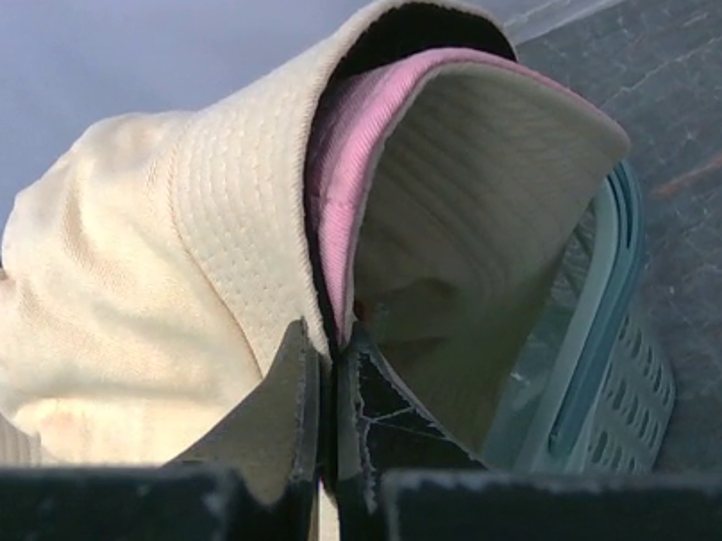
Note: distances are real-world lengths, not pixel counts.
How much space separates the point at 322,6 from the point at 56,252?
38.8 centimetres

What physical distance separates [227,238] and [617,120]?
37.3 centimetres

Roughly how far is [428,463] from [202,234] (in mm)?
91

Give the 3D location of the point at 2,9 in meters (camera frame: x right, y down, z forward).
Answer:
(-0.294, -0.214, 0.556)

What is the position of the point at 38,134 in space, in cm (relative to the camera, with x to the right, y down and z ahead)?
(-33.5, -14.1, 71.0)

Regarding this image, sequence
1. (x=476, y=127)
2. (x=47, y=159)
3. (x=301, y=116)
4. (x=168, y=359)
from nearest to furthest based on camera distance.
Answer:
(x=301, y=116)
(x=476, y=127)
(x=168, y=359)
(x=47, y=159)

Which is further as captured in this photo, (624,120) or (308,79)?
(624,120)

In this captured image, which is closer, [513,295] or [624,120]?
[513,295]

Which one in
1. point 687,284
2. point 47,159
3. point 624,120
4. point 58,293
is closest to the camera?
point 58,293

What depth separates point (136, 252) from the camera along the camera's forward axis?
0.18m

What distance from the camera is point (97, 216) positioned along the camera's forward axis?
0.19 meters

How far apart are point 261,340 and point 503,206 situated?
0.07 m

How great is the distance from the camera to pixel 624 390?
290mm

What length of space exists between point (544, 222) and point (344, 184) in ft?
0.28

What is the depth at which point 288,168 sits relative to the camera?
0.12 metres

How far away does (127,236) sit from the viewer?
18.1 cm

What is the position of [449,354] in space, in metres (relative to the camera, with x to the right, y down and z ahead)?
(0.026, 0.025, 0.210)

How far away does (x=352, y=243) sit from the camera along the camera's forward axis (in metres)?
0.12

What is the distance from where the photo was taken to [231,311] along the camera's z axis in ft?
0.52

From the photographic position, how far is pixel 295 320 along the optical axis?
13.5 centimetres

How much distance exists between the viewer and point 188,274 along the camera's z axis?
16.7cm

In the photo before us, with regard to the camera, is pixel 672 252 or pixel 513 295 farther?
pixel 672 252
